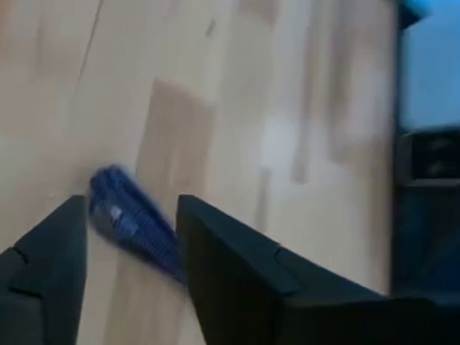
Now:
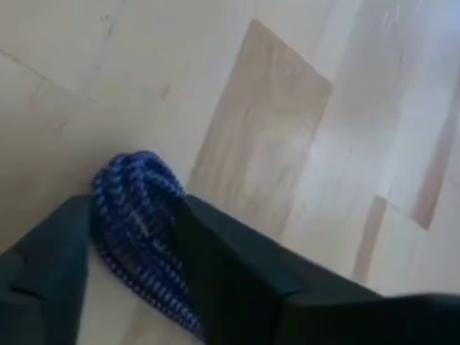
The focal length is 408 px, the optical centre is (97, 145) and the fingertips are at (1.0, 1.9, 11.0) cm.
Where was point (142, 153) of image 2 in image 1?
[113, 166]
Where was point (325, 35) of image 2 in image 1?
[204, 78]
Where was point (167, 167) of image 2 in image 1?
[121, 171]
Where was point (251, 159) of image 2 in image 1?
[172, 158]
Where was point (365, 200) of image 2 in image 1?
[254, 171]
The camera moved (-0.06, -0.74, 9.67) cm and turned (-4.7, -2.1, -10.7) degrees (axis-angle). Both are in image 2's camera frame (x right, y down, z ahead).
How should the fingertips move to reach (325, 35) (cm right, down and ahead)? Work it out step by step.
Same point in image 1: (204, 78)
Lens distortion: small
Without the rotation = (204, 78) rotated by (4.7, 2.1, 10.7) degrees = (236, 66)
Shift in x = 236 - 325 = -89 px
Pixels from centre = 236 - 97 = 139 px
Depth = (focal length × move right - pixels from centre × move ahead) / shift = (408 × (-0.06) - 139 × 9.67) / (-89) = (-24.48 - 1344.13) / (-89) = -1368.61 / (-89) = 15.4 cm
Right of the camera = (x - centre x) × depth / focal length = (325 - 97) × 15.4 / 408 = 8.6 cm
Down from the camera = (y - centre y) × depth / focal length = (35 - 145) × 15.4 / 408 = -4.2 cm
From the fingertips = (right, down, depth) - fingertips = (8.6, -4.2, 15.4) - (1.0, 1.9, 11.0) = (7.6, -6.1, 4.4) cm
Between the fingers? no
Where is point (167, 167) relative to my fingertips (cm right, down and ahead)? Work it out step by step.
Same point in image 1: (121, 171)
Lens distortion: small
Without the rotation = (121, 171) rotated by (4.7, 2.1, 10.7) degrees = (134, 143)
Shift in x = 134 - 167 = -33 px
Pixels from centre = 134 - 97 = 37 px
Depth = (focal length × move right - pixels from centre × move ahead) / shift = (408 × (-0.06) - 37 × 9.67) / (-33) = (-24.48 - 357.79) / (-33) = -382.27 / (-33) = 11.6 cm
Right of the camera = (x - centre x) × depth / focal length = (167 - 97) × 11.6 / 408 = 2.0 cm
Down from the camera = (y - centre y) × depth / focal length = (167 - 145) × 11.6 / 408 = 0.6 cm
From the fingertips = (right, down, depth) - fingertips = (2.0, 0.6, 11.6) - (1.0, 1.9, 11.0) = (1.0, -1.3, 0.6) cm
Between the fingers? maybe
